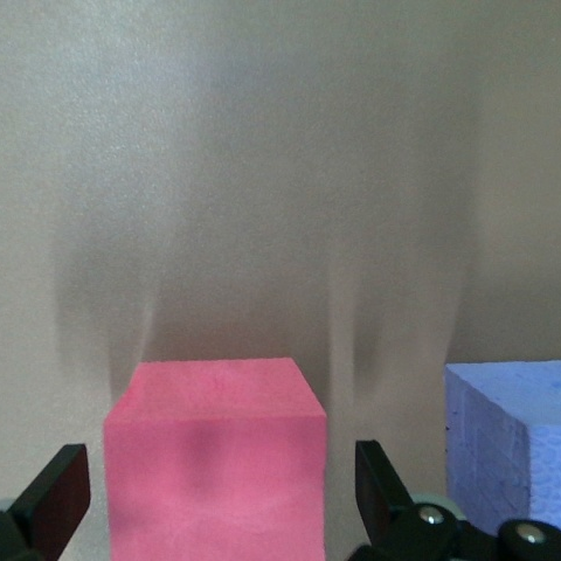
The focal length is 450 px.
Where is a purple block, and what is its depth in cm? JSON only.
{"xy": [534, 427], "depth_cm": 12.3}
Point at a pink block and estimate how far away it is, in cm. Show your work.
Pixel: (215, 444)
Endpoints: (105, 459), (324, 459)
Apparent size = 324 - 105 = 219 px
Physical size: about 5.6 cm
Depth = focal length * physical size / apparent size = 450 * 5.6 / 219 = 11.5 cm
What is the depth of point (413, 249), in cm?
17.7
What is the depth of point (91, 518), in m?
0.178
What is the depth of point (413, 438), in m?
0.183
